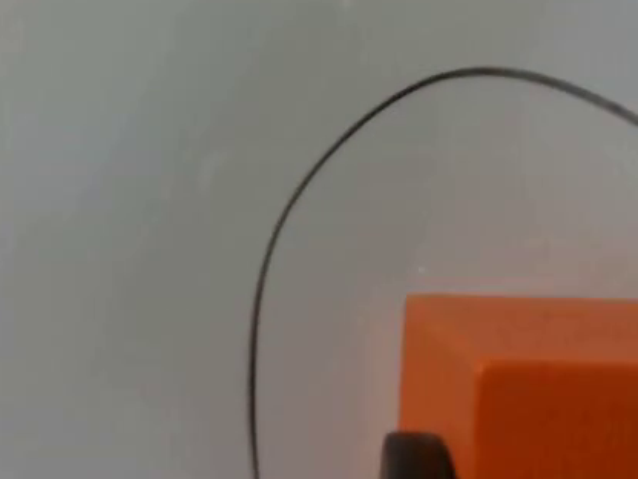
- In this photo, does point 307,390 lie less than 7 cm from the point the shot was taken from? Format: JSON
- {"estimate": false}
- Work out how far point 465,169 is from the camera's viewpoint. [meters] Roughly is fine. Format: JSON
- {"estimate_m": 0.15}
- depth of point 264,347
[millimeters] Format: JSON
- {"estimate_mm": 153}
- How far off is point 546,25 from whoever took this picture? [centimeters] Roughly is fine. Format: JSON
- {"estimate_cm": 16}
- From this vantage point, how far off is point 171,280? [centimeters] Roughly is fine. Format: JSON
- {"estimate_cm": 15}
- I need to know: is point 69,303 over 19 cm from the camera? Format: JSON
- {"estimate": false}
